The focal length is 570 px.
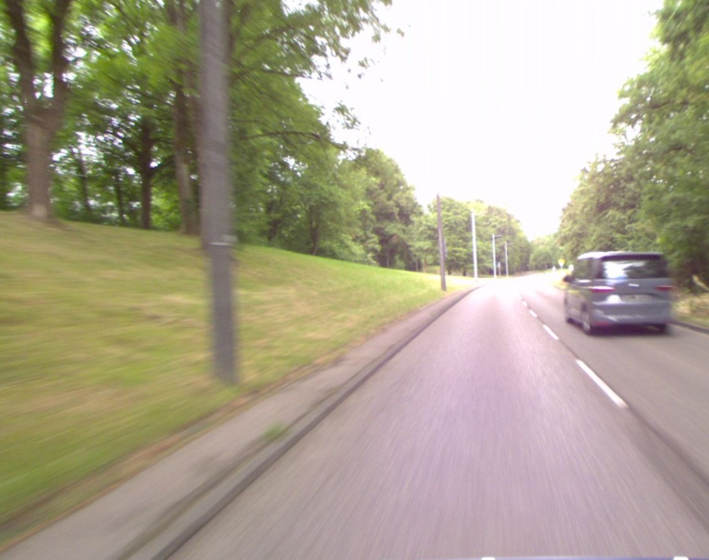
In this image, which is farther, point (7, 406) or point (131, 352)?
point (131, 352)

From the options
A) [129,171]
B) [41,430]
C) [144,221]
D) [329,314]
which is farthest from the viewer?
[129,171]

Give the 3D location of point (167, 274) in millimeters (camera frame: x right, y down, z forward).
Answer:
(-4497, -148, 16342)

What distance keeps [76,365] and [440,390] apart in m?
4.56

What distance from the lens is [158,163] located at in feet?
125

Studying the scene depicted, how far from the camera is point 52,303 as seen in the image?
10.3 m

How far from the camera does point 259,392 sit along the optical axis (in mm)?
8224

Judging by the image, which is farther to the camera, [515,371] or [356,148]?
[356,148]

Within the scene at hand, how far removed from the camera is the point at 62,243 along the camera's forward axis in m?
16.2

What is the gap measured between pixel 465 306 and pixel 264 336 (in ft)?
48.0

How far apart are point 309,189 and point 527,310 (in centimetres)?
3320

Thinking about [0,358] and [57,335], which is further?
[57,335]

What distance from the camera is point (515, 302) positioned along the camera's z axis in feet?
90.2

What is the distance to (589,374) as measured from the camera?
824 centimetres

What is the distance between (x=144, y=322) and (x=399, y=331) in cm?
666

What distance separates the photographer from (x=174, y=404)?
23.7ft

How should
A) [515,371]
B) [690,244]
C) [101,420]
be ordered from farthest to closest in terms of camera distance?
[690,244]
[515,371]
[101,420]

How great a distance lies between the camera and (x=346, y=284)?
26.0m

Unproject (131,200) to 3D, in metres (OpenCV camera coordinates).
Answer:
(-13.86, -5.32, 42.32)

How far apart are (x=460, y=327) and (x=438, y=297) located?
14.8 m

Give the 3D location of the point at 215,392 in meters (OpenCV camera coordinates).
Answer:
(-1.57, 1.38, 7.65)

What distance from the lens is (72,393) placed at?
280 inches

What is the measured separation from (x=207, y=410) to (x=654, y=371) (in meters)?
6.30
